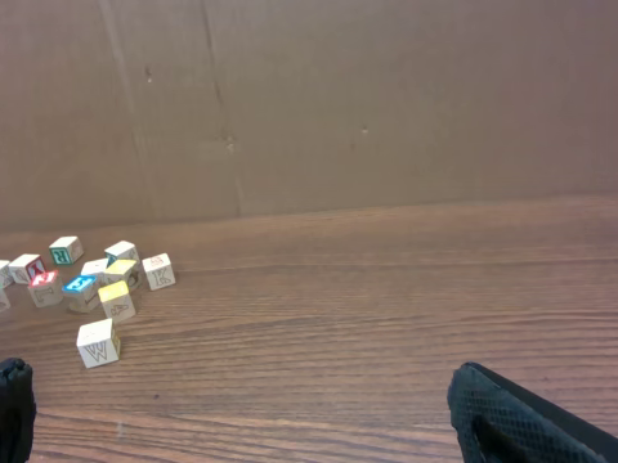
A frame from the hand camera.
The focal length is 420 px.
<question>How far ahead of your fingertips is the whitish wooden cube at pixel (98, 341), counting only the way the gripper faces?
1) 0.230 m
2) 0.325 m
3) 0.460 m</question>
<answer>1</answer>
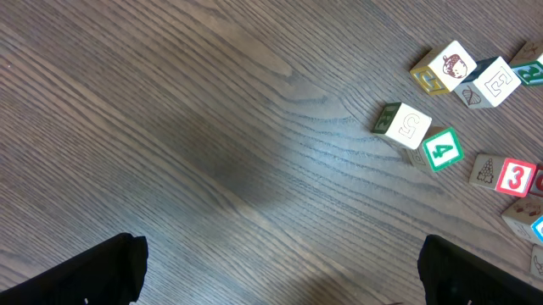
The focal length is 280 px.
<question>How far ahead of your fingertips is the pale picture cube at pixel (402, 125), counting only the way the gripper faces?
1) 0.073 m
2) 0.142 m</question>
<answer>2</answer>
